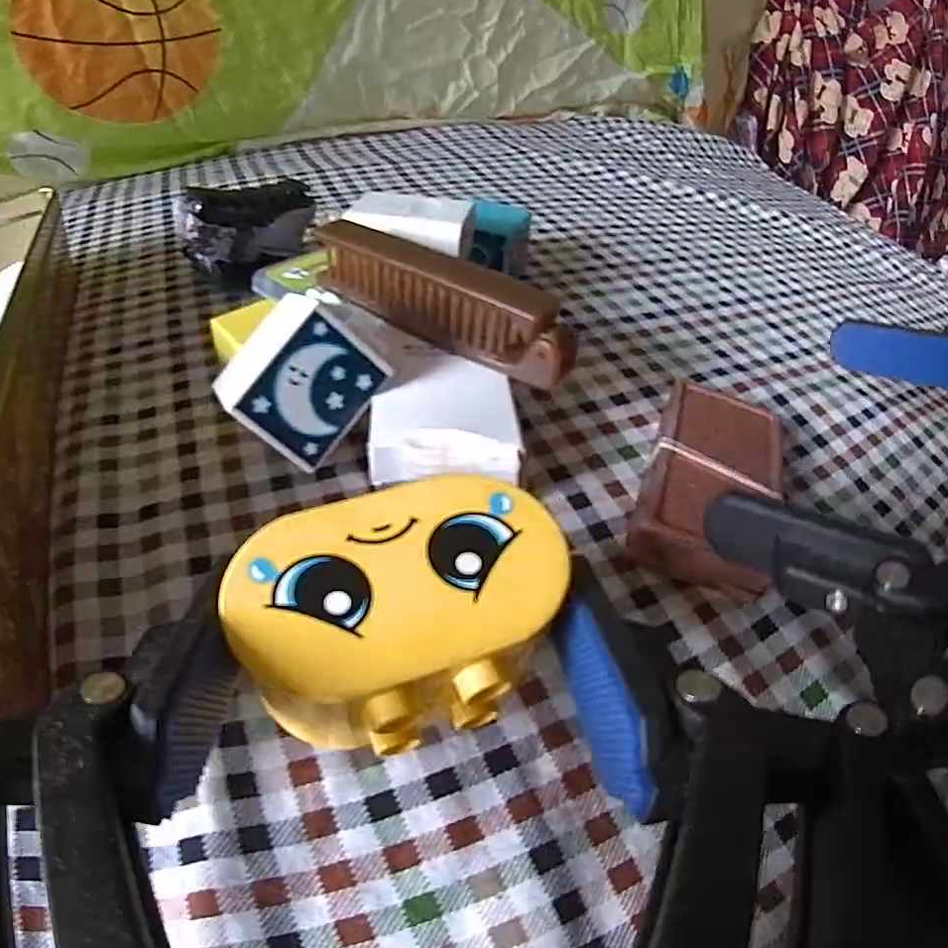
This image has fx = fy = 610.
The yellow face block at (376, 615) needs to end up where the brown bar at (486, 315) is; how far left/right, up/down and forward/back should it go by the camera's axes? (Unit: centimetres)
Right: 2.8 centimeters, up: 6.0 centimeters, forward: 7.5 centimeters.
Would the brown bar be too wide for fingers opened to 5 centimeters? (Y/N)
N.
